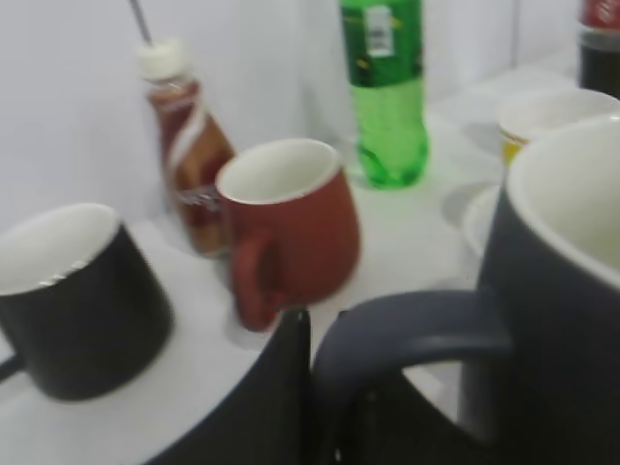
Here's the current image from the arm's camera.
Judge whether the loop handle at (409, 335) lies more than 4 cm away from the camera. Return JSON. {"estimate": true}
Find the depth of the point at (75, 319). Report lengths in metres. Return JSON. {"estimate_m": 0.259}
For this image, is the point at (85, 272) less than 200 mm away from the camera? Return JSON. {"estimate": false}
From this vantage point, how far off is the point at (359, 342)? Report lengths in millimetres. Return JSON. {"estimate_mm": 81}
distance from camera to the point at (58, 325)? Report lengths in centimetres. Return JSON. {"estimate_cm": 25.7}
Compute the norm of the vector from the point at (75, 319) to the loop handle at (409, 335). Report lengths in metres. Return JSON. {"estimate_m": 0.231}
